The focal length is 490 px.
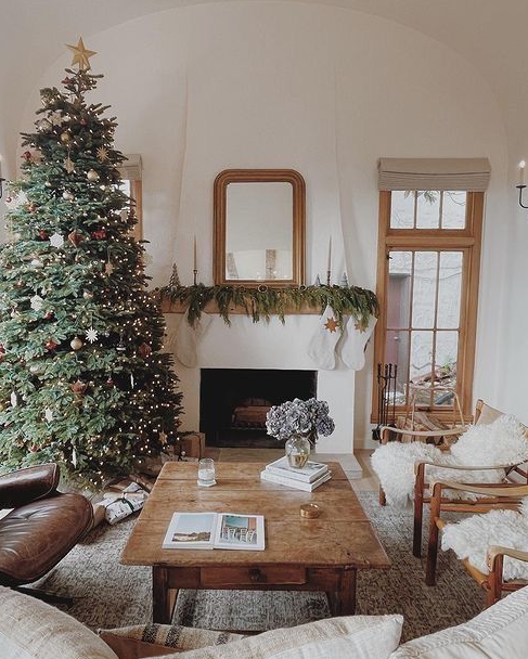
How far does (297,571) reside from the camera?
1.79 metres

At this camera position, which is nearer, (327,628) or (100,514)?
(327,628)

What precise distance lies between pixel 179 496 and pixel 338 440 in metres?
2.31

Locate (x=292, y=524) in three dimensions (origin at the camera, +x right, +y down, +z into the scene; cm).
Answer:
(11, 80, 203)

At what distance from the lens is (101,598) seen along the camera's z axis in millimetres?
2261

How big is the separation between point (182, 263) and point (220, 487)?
7.93ft

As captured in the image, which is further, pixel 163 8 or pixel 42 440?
pixel 163 8

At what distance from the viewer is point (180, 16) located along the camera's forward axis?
4189mm

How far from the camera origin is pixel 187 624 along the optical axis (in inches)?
83.3

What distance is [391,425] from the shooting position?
463cm

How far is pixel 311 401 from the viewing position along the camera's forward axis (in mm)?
2470

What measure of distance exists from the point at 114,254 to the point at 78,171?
57 cm

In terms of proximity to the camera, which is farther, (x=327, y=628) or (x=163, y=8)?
(x=163, y=8)

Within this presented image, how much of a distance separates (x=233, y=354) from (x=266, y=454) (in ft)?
3.12

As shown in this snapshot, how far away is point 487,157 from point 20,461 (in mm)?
4414

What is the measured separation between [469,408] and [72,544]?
12.5ft

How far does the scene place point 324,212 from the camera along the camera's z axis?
4.33m

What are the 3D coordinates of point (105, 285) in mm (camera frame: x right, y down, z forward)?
(-1027, -284, 3131)

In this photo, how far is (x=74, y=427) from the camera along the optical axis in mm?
2922

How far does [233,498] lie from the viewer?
88.7 inches

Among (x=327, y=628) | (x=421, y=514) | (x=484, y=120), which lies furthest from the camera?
(x=484, y=120)

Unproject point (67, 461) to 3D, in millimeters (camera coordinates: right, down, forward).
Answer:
(-1228, 823, 3018)

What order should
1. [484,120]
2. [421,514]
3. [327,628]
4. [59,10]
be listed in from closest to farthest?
[327,628], [421,514], [59,10], [484,120]
